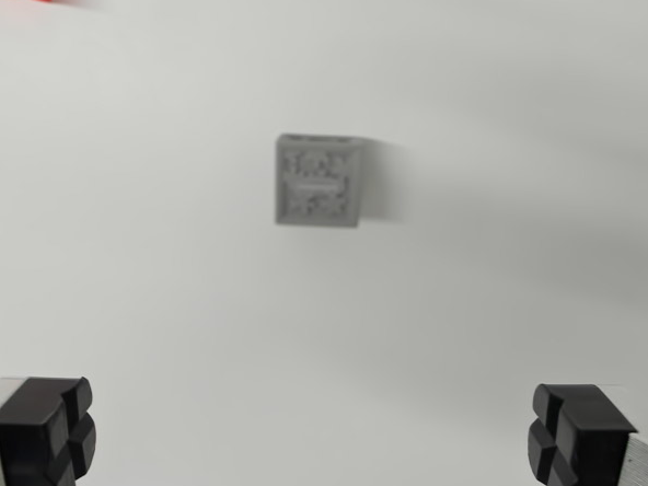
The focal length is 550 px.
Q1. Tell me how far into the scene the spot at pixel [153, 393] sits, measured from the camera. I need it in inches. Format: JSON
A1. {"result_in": 17.5}

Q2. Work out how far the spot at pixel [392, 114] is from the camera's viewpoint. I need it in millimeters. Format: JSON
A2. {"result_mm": 387}

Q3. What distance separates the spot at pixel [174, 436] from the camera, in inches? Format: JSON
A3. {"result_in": 17.9}

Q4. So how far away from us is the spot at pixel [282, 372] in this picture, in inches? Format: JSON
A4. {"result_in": 17.3}

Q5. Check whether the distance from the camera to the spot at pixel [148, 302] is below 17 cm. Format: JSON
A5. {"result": false}

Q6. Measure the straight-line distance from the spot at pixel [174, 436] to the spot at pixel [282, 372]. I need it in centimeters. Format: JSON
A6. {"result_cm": 10.7}

